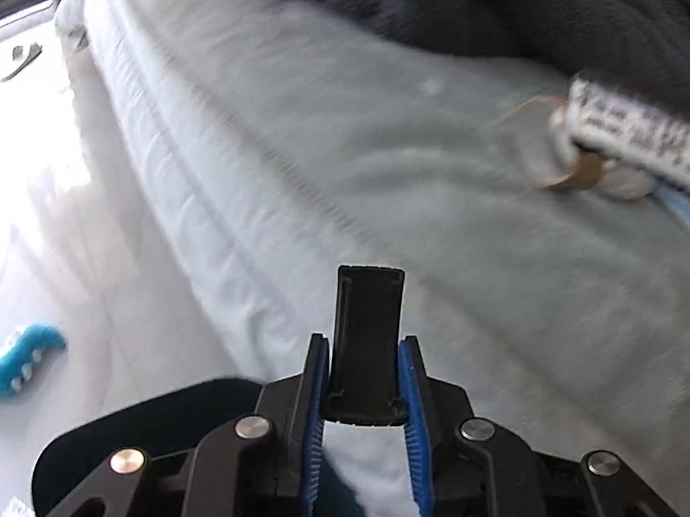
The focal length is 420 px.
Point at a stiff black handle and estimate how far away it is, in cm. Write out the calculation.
Pixel: (367, 342)
Opposite edges: (363, 426), (369, 266)
Apparent size = √((369 − 363)² + (426 − 266)²) = 160 px
Real size ≈ 4.4 cm
Depth = focal length × real size / apparent size = 420 × 4.4 / 160 = 11.6 cm
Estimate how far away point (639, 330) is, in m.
0.14
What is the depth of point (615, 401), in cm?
12.6
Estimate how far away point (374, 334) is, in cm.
11.4
